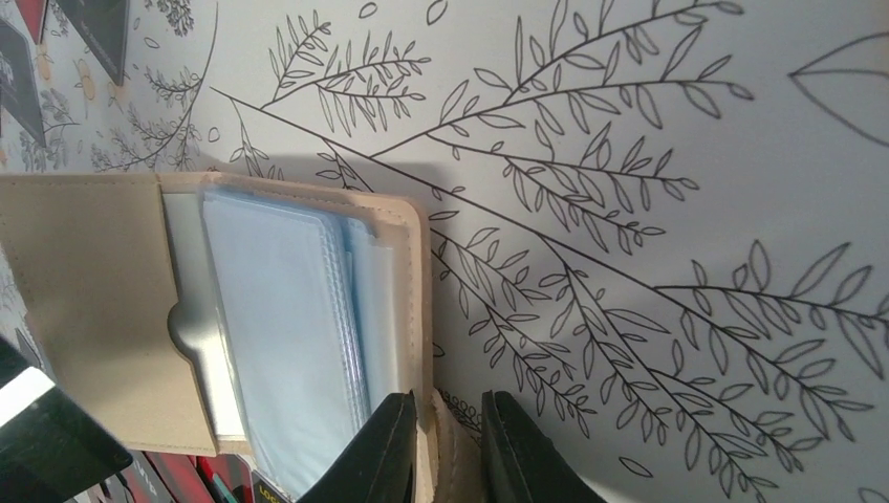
sideways and up-down gripper shift to the black VIP card located at (106, 39)	Left: 4.9 inches, then up: 2.9 inches
axial distance tip to the black VIP card located at (106, 39)	3.9 inches
